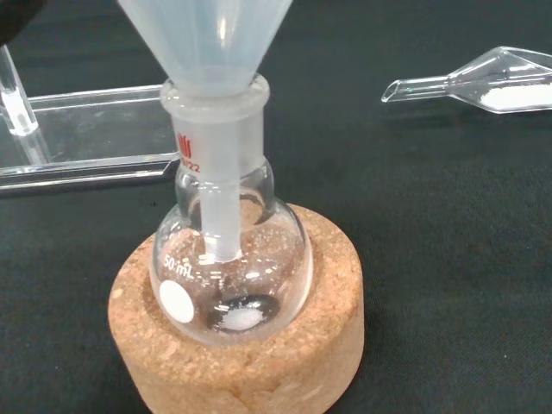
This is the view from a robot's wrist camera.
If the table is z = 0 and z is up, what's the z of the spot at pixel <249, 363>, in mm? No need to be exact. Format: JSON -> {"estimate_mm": 30}
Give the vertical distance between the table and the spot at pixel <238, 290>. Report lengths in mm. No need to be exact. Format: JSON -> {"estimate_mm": 42}
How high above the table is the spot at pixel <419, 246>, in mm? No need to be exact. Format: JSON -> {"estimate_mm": 0}
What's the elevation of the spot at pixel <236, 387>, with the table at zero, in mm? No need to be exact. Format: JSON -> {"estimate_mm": 28}
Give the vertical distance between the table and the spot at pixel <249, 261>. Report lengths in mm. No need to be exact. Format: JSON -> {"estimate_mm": 47}
